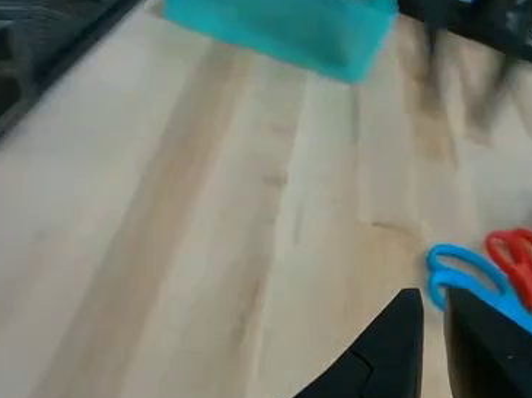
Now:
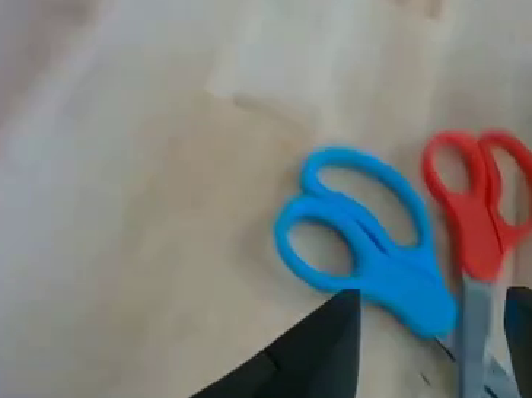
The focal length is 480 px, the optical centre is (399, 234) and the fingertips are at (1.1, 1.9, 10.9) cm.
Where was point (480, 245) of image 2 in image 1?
out of view
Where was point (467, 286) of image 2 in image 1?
out of view
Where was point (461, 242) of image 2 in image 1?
[526, 290]
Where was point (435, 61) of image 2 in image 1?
[467, 192]
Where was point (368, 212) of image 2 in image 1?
[472, 278]
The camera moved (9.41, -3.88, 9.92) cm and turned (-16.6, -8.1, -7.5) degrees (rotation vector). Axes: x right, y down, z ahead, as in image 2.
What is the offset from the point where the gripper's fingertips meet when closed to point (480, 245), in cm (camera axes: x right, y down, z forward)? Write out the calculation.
Same point in image 1: out of view, so can't triangulate
Estimated depth ≈ 17.6 cm
Right of the camera = (x - centre x) · depth / focal length = (480 - 399) · 17.6 / 480 = 3.0 cm
Down from the camera = (y - centre y) · depth / focal length = (245 - 234) · 17.6 / 480 = 0.4 cm
From the fingertips = (right, down, depth) - fingertips = (3.0, 0.4, 17.6) - (1.1, 1.9, 10.9) = (1.9, -1.5, 6.7) cm
Would closing now pinch that exact spot? no
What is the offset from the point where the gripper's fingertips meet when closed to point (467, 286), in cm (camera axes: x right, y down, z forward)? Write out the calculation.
Same point in image 1: out of view, so can't triangulate
Estimated depth ≈ 16.7 cm
Right of the camera = (x - centre x) · depth / focal length = (467 - 399) · 16.7 / 480 = 2.4 cm
Down from the camera = (y - centre y) · depth / focal length = (286 - 234) · 16.7 / 480 = 1.8 cm
From the fingertips = (right, down, depth) - fingertips = (2.4, 1.8, 16.7) - (1.1, 1.9, 10.9) = (1.3, -0.1, 5.8) cm
Would closing now pinch that exact spot? no
